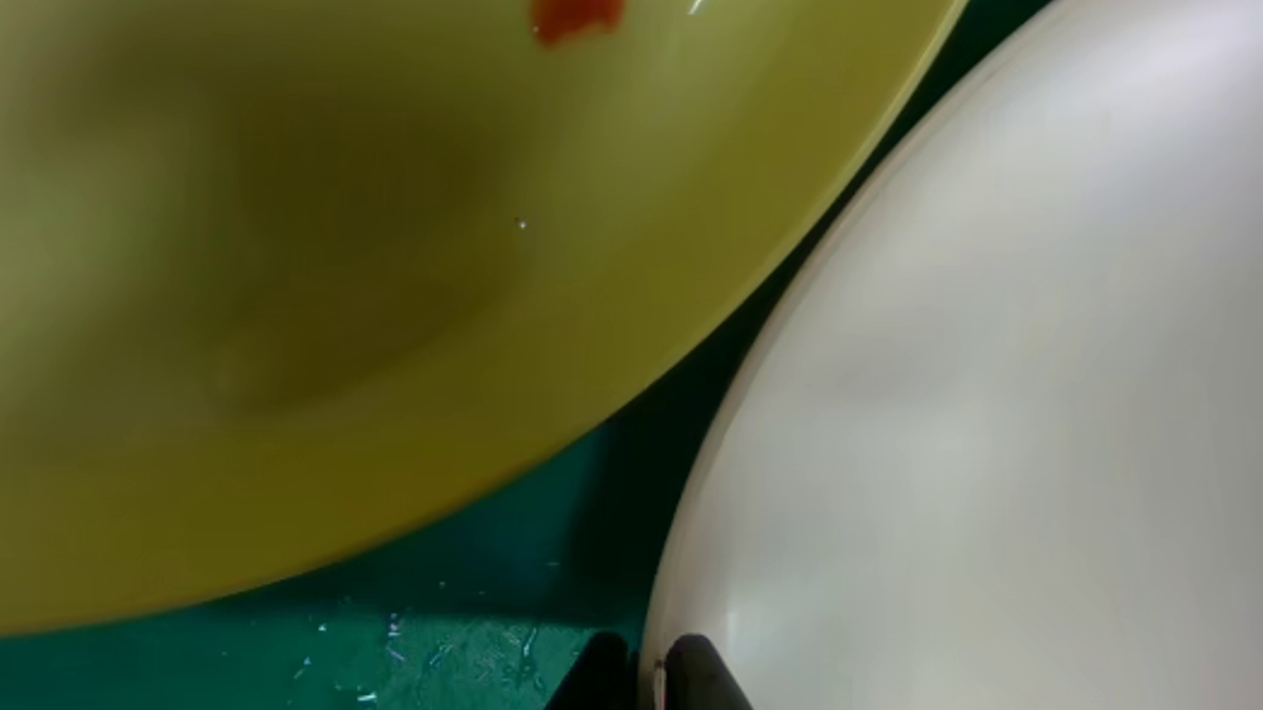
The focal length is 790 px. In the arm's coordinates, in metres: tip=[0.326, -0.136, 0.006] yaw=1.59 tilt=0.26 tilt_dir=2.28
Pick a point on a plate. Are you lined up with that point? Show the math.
Plate: at (1042, 568)
Spot straight below the gripper: (639, 659)
Offset right in the image ~ 0.064 m
Offset up in the image ~ 0.001 m
Image right, in the arm's axes = (cos(yaw), sin(yaw)) = (cos(1.59), sin(1.59)) = (-0.019, 1.000)
Image up, in the arm's axes = (-sin(yaw), cos(yaw)) = (-1.000, -0.019)
Move = offset right * image right + offset up * image up = 0.064 * (-0.019, 1.000) + 0.001 * (-1.000, -0.019) = (-0.002, 0.064) m
Goal = tip + move = (0.326, -0.136) + (-0.002, 0.064) = (0.324, -0.072) m
Length of the move = sqrt((-0.002)**2 + 0.064**2) = 0.064 m
Lined up (within 0.02 m)? 0.064 >= 0.02, so no
